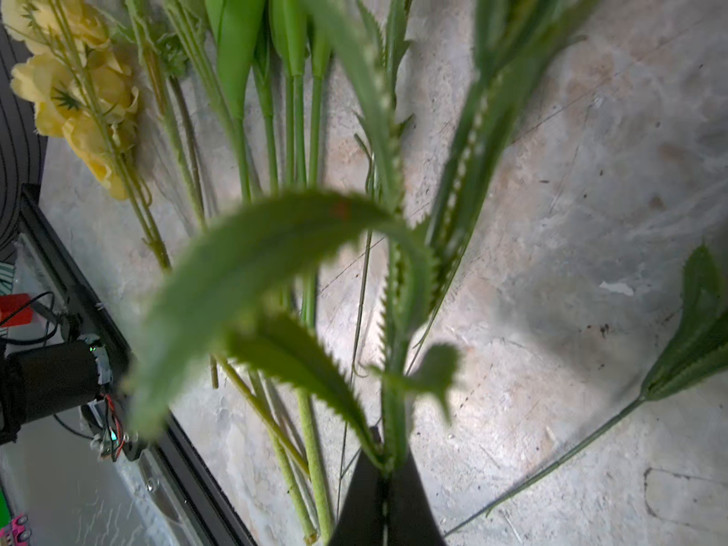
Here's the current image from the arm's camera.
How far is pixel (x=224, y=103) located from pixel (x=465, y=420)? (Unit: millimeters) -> 243 mm
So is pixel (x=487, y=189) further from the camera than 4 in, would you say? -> Yes
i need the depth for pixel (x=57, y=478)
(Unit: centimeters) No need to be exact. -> 44 cm
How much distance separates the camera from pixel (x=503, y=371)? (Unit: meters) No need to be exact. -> 0.14 m
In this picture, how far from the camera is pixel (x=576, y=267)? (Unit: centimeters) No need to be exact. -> 13 cm
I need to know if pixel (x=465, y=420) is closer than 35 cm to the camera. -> Yes
